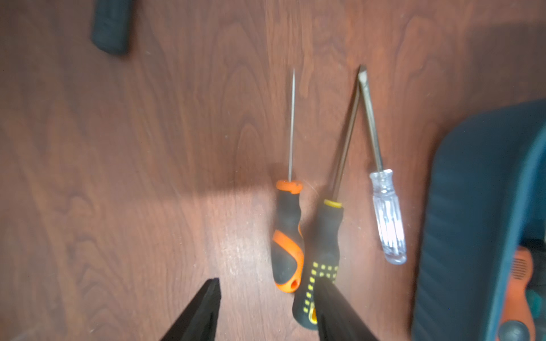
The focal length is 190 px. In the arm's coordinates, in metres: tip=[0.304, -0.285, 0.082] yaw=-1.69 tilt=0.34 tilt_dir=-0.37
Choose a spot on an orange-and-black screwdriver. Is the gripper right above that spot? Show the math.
Orange-and-black screwdriver: at (288, 236)
Going straight down, the gripper lands at: (263, 222)
Offset right in the image: about 0.017 m
Offset up in the image: about -0.003 m
Image right, in the arm's axes = (cos(yaw), sin(yaw)) = (cos(-1.69), sin(-1.69)) = (-0.119, -0.993)
Image up, in the arm's axes = (-sin(yaw), cos(yaw)) = (0.993, -0.119)
Move = offset right * image right + offset up * image up = 0.017 * (-0.119, -0.993) + (-0.003) * (0.993, -0.119) = (-0.005, -0.017) m
New position = tip + move = (0.304, -0.285) + (-0.005, -0.017) = (0.299, -0.302) m
Length of the move = sqrt((-0.005)^2 + (-0.017)^2) = 0.018 m
Lined up (within 0.02 m)? 0.018 < 0.02, so yes
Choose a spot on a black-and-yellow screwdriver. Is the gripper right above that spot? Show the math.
Black-and-yellow screwdriver: at (322, 251)
Going straight down, the gripper lands at: (263, 222)
Offset right in the image: about 0.044 m
Offset up in the image: about -0.015 m
Image right, in the arm's axes = (cos(yaw), sin(yaw)) = (cos(-1.69), sin(-1.69)) = (-0.119, -0.993)
Image up, in the arm's axes = (-sin(yaw), cos(yaw)) = (0.993, -0.119)
Move = offset right * image right + offset up * image up = 0.044 * (-0.119, -0.993) + (-0.015) * (0.993, -0.119) = (-0.020, -0.042) m
New position = tip + move = (0.304, -0.285) + (-0.020, -0.042) = (0.284, -0.327) m
Length of the move = sqrt((-0.020)^2 + (-0.042)^2) = 0.047 m
Lined up (within 0.02 m)? 0.047 >= 0.02, so no
